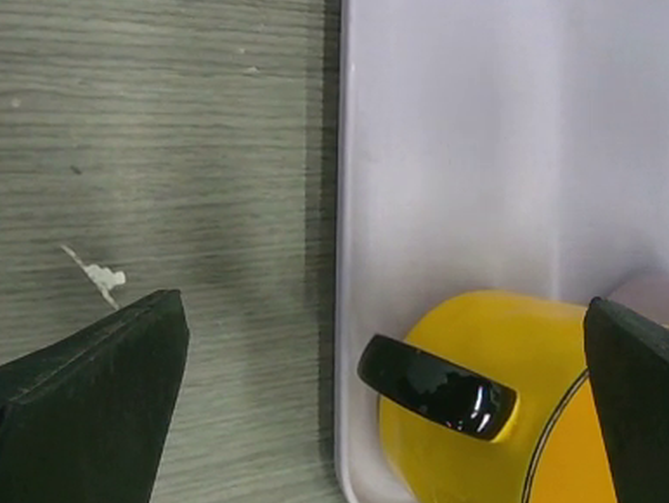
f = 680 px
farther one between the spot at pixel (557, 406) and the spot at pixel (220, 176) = spot at pixel (220, 176)
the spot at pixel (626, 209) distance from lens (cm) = 28.1
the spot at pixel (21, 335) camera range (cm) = 19.5
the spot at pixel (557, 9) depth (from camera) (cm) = 25.1
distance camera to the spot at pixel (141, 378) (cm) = 12.6
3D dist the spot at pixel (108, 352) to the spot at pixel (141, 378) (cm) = 1.6
